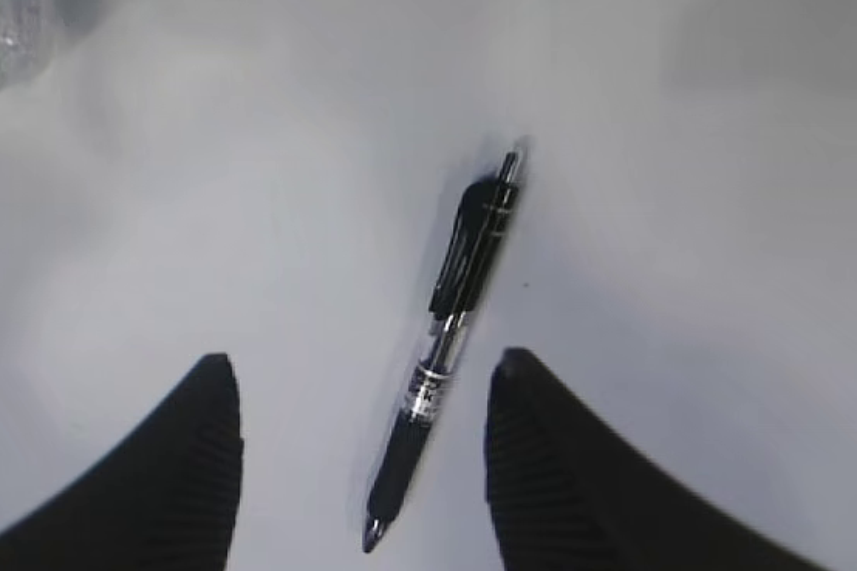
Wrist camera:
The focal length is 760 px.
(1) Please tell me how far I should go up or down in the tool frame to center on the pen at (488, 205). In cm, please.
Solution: 2.1 cm down.
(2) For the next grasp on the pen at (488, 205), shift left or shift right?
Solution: Right.
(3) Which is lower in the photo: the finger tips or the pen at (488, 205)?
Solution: The finger tips.
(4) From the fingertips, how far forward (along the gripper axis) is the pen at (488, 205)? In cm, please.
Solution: Approx. 11.2 cm.
